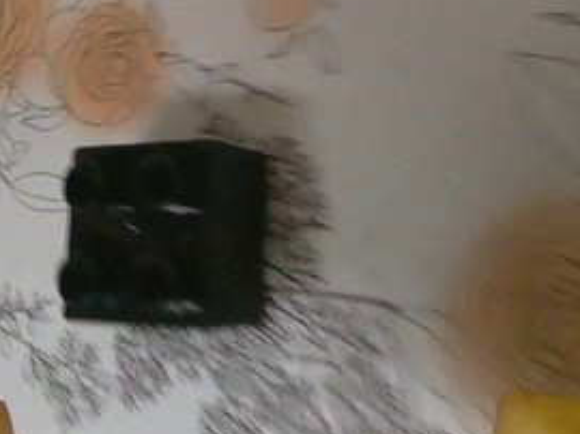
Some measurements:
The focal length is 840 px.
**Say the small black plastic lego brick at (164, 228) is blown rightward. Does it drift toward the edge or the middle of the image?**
the middle

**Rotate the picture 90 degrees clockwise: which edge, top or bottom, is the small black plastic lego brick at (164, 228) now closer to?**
top

